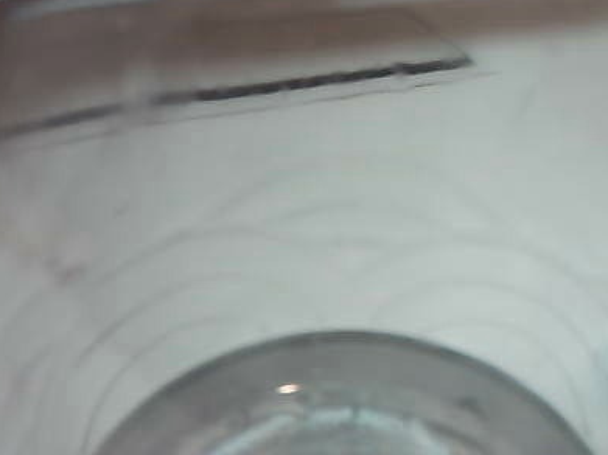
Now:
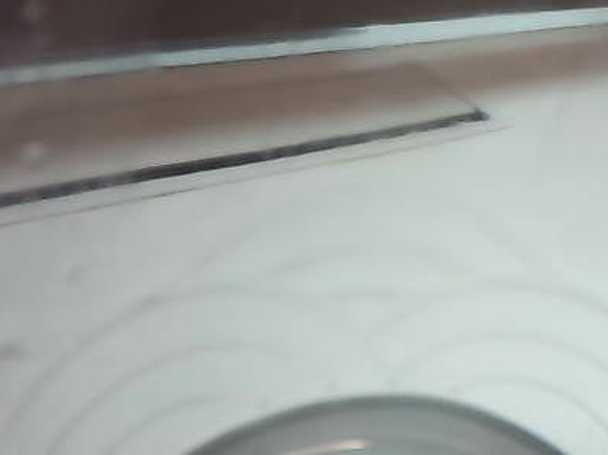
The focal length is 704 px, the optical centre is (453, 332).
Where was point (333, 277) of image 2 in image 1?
[315, 217]
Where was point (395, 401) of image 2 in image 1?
[371, 336]
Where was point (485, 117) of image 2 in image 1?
[470, 63]
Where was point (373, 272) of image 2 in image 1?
[354, 214]
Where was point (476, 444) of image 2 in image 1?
[445, 378]
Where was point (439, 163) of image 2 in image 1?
[421, 109]
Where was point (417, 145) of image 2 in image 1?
[401, 89]
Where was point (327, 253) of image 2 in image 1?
[310, 194]
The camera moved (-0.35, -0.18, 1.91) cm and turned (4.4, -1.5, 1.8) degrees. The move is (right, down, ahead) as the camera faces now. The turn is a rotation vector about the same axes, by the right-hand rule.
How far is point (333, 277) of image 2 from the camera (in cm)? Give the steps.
Same point in image 1: (315, 217)
Lens distortion: small
Without the rotation = (315, 217) rotated by (-4.4, 1.5, -1.8) degrees = (333, 276)
Shift in y = 276 - 277 = -1 px, too small to triangulate
Depth by eye ≈ 32.6 cm
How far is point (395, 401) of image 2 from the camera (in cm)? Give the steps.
Same point in image 1: (371, 336)
Lens distortion: small
Without the rotation = (371, 336) rotated by (-4.4, 1.5, -1.8) degrees = (390, 392)
Shift in y = 392 - 401 = -9 px, too small to triangulate
Depth by eye ≈ 26.8 cm
